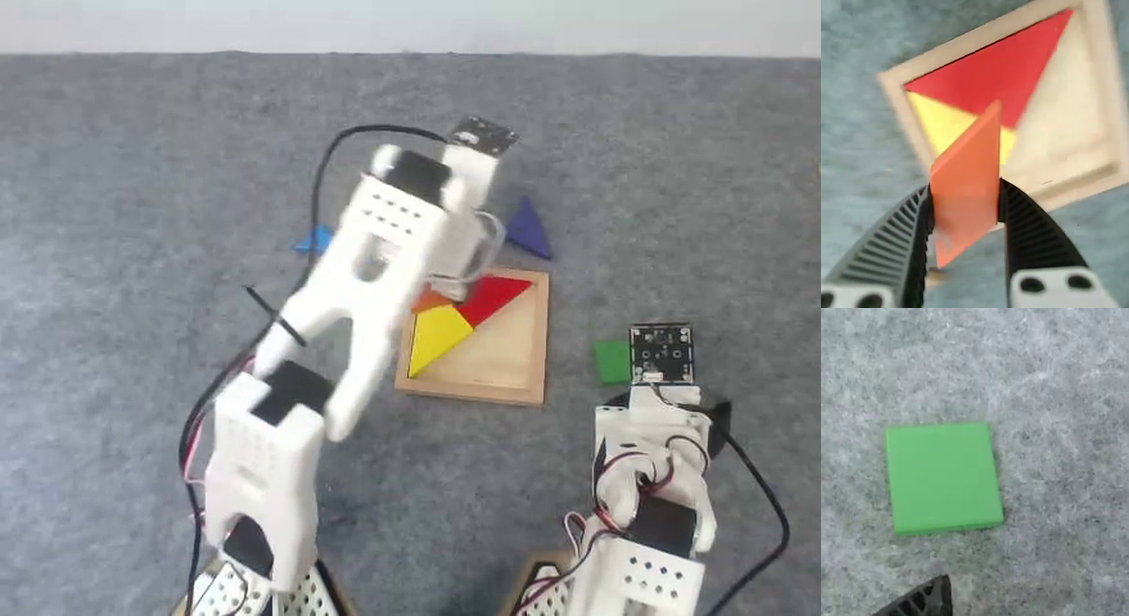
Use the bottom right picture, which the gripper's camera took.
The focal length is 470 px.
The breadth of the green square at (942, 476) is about 3.6 centimeters.
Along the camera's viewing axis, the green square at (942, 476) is 15.6 centimeters out.
